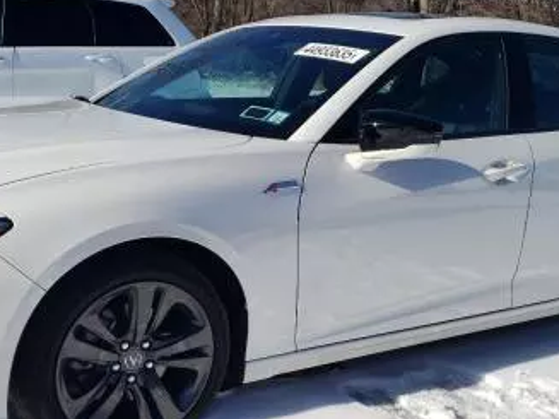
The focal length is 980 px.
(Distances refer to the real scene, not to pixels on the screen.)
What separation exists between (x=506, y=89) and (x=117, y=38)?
500cm

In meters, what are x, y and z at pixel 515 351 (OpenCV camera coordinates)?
(1.12, 0.67, 4.68)

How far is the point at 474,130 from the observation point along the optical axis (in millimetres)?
4174

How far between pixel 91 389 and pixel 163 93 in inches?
61.6

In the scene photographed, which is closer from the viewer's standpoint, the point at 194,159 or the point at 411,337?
the point at 194,159

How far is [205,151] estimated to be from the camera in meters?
3.45

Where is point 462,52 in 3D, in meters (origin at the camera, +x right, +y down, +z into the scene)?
(0.77, -0.66, 4.26)

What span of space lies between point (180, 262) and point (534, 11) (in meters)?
22.3

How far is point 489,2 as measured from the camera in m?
24.2

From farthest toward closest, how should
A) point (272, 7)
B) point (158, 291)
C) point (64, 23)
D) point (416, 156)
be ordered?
point (272, 7) → point (64, 23) → point (416, 156) → point (158, 291)

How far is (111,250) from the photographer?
3122mm

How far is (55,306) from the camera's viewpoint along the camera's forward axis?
2998 millimetres

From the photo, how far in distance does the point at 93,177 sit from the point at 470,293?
70.1 inches

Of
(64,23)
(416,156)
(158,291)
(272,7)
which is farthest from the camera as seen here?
(272,7)

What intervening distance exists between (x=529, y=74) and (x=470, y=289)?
1.04 metres

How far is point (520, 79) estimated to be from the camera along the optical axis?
442 centimetres

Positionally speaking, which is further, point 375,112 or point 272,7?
point 272,7

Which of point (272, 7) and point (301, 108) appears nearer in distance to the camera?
point (301, 108)

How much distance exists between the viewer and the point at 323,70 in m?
3.95

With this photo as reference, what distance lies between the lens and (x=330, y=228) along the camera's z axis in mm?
3584

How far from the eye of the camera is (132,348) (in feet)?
10.6

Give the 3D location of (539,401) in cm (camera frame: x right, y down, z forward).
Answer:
(107, 79, 406)

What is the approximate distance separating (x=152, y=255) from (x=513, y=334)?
7.96ft
